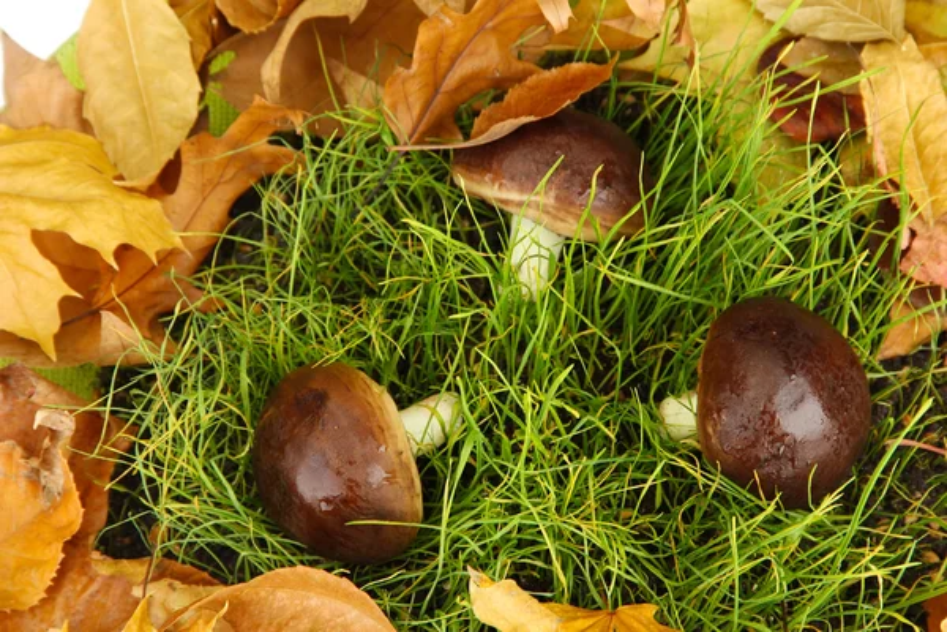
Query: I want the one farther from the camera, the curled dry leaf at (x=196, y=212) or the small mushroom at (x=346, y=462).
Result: the curled dry leaf
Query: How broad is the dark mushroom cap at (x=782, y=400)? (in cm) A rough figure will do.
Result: roughly 6 cm
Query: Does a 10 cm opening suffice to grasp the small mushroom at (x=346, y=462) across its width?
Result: yes
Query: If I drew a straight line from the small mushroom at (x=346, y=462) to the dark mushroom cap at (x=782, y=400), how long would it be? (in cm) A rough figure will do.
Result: roughly 12 cm
